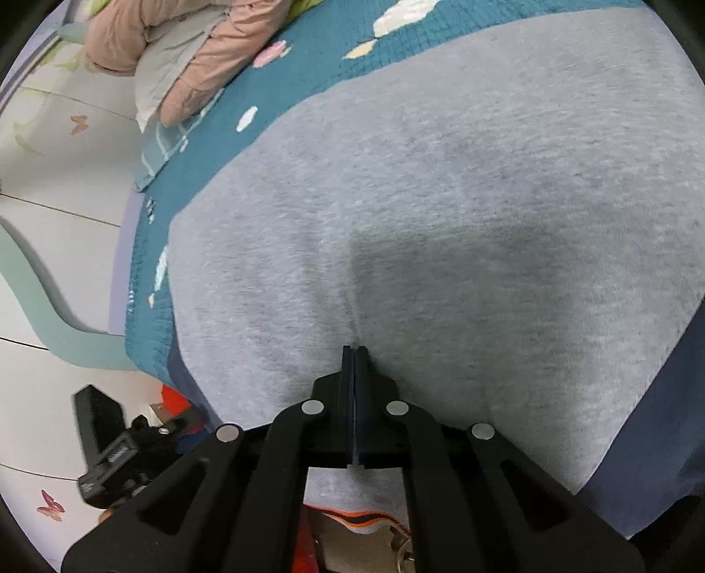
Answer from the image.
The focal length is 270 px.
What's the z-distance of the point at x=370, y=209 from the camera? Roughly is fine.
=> 12 cm.
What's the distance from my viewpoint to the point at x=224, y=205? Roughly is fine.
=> 19 cm.
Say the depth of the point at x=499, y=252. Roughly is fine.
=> 9 cm.
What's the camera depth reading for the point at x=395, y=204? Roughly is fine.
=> 11 cm.
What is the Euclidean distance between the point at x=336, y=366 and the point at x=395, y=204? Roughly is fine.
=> 8 cm.
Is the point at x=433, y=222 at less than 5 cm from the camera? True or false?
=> False.
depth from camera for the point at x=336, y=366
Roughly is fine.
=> 12 cm.
